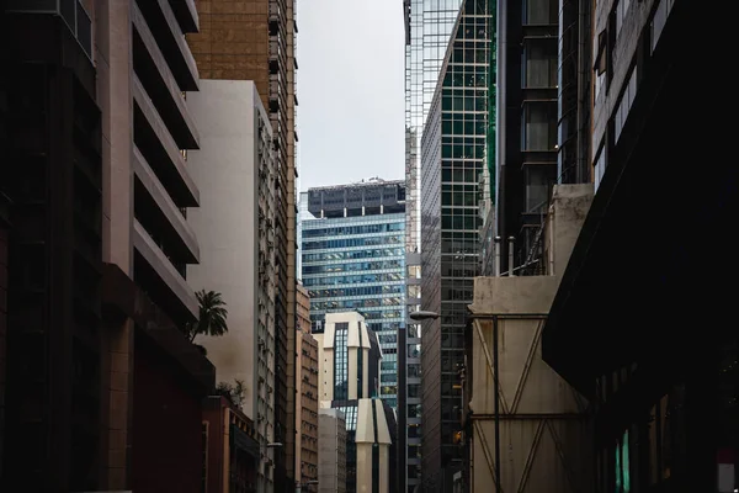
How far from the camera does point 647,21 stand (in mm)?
34906

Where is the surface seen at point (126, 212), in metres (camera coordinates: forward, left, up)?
(50.72, 8.40, 1.17)

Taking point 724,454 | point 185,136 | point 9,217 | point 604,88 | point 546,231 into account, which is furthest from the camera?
point 185,136

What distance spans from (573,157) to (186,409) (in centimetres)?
2144

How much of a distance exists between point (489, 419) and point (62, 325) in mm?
19771

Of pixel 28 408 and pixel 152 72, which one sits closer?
pixel 28 408

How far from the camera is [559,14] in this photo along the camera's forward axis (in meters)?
67.4

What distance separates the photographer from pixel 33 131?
1646 inches

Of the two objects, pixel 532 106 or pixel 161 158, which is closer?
pixel 161 158

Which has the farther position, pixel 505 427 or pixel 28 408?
pixel 505 427

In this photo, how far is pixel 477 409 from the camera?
55875 millimetres

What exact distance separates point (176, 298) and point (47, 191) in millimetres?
25562

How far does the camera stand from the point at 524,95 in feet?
254

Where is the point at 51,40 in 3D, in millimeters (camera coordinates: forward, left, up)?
(41625, 9020, 5845)

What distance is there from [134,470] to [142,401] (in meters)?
2.68

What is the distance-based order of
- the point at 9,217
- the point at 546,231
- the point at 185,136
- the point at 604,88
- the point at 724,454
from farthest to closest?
the point at 185,136, the point at 546,231, the point at 604,88, the point at 9,217, the point at 724,454

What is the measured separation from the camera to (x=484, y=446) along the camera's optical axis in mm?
55406

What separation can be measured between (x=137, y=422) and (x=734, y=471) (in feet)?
127

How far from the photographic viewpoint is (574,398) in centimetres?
5431

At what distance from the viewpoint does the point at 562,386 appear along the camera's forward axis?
179ft

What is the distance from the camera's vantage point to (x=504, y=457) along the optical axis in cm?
5456

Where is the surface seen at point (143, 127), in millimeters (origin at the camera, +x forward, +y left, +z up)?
(58750, 9037, 4752)

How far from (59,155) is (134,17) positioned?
1313cm
